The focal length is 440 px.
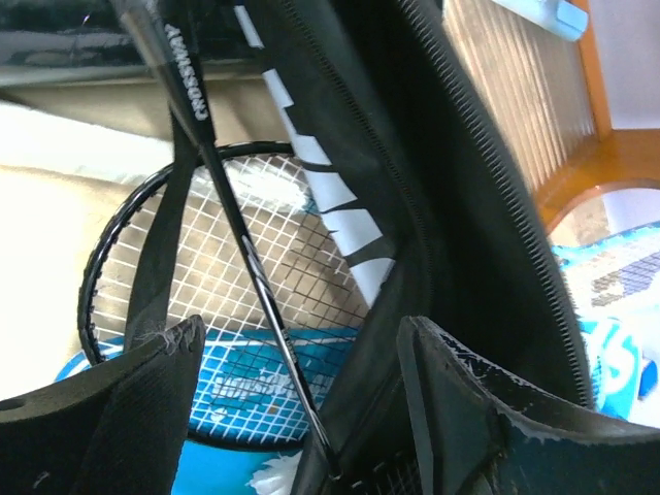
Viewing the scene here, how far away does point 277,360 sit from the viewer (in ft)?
0.94

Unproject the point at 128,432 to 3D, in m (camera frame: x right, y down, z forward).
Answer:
(-0.041, 0.037, 0.088)

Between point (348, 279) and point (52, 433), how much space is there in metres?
0.25

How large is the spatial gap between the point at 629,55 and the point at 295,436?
430 millimetres

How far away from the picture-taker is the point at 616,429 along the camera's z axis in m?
0.06

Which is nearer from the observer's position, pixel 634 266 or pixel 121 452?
pixel 121 452

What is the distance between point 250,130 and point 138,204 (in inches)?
3.50

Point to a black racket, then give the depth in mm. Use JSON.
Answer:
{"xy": [113, 273], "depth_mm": 238}

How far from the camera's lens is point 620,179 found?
38.2cm

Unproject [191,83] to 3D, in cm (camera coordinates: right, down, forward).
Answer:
(-5.5, -6.5, 17.5)

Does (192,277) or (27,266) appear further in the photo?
(192,277)

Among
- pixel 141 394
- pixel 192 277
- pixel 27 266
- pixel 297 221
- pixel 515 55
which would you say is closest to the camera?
pixel 141 394

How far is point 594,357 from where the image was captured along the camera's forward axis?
0.54m

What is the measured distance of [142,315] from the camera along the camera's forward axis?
24.0cm

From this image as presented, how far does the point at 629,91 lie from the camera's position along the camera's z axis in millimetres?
411

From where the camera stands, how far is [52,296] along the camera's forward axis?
0.23m

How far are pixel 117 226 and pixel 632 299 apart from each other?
51.6 cm

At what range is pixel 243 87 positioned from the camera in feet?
0.85
